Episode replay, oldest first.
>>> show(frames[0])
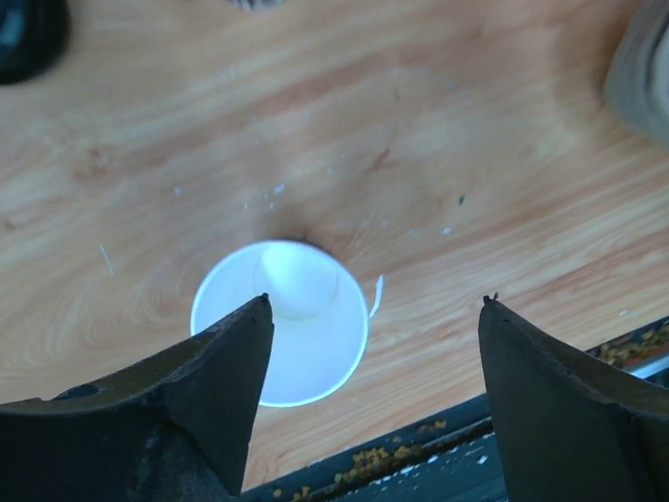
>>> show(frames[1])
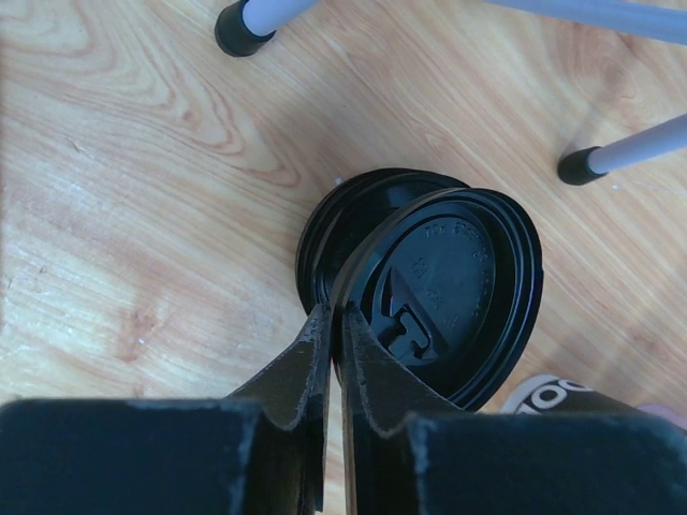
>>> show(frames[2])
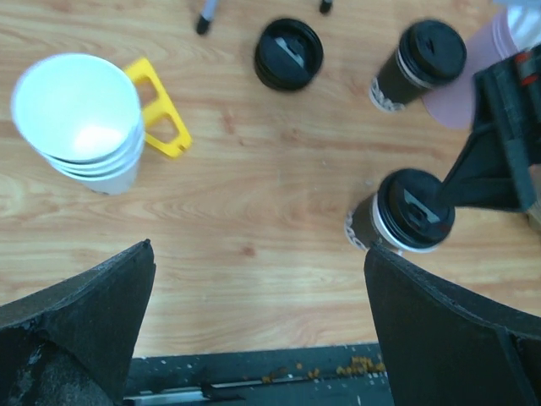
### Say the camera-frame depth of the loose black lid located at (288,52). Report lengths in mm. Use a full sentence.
In this image, the depth of the loose black lid located at (288,52) is roughly 494 millimeters.

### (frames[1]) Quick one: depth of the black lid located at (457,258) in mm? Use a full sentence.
The z-distance from the camera to the black lid located at (457,258) is 173 millimeters.

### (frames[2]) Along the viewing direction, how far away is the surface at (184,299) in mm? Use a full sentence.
From the lens, the surface at (184,299) is about 416 millimeters away.

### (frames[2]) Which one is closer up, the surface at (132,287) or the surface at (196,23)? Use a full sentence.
Of the surface at (132,287) and the surface at (196,23), nearest the camera position is the surface at (132,287).

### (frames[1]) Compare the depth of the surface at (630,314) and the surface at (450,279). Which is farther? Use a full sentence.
Between the surface at (630,314) and the surface at (450,279), the more distant from the lens is the surface at (630,314).

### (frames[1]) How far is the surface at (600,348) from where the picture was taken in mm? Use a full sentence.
Looking through the camera, the surface at (600,348) is about 313 millimeters away.

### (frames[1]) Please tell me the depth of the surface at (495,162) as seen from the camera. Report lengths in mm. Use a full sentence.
The surface at (495,162) is at a depth of 257 millimeters.

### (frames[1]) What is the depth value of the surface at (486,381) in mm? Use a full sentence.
The range from the camera to the surface at (486,381) is 181 millimeters.

